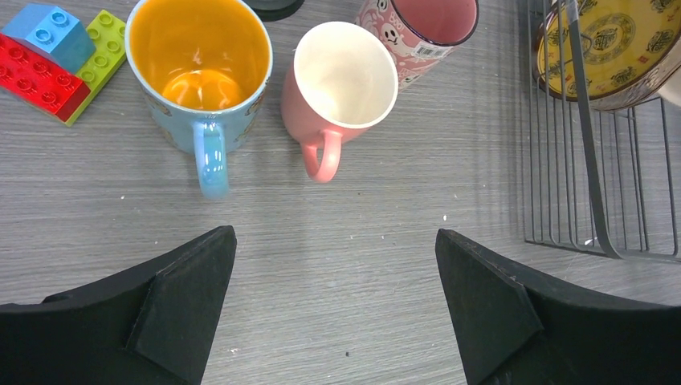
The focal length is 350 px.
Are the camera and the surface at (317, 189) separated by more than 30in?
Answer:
nope
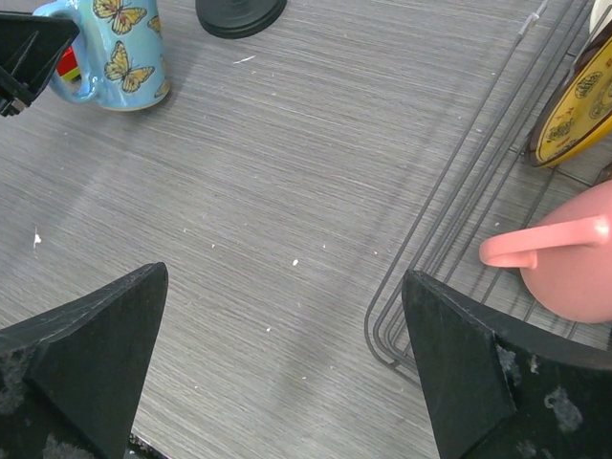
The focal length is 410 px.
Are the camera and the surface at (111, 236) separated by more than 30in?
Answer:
nope
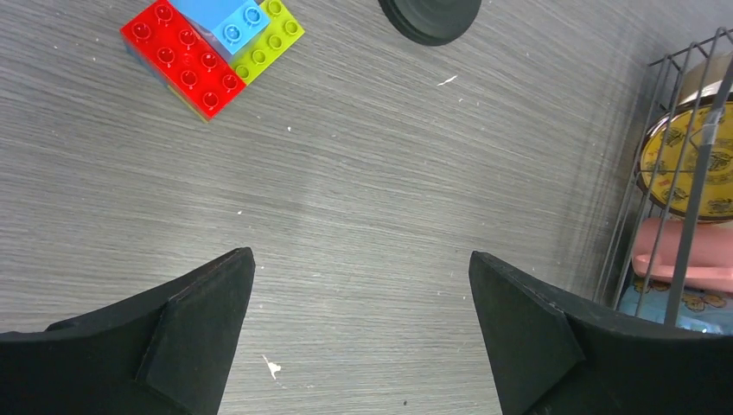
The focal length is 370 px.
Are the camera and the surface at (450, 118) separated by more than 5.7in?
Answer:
yep
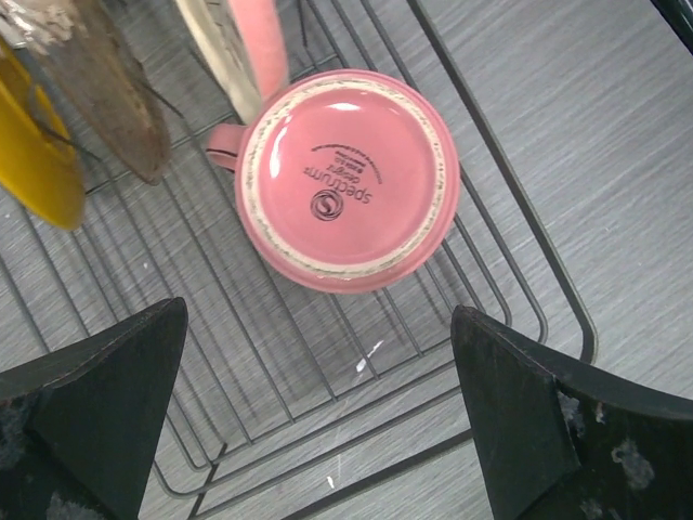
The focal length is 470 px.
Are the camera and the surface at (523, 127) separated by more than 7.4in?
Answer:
yep
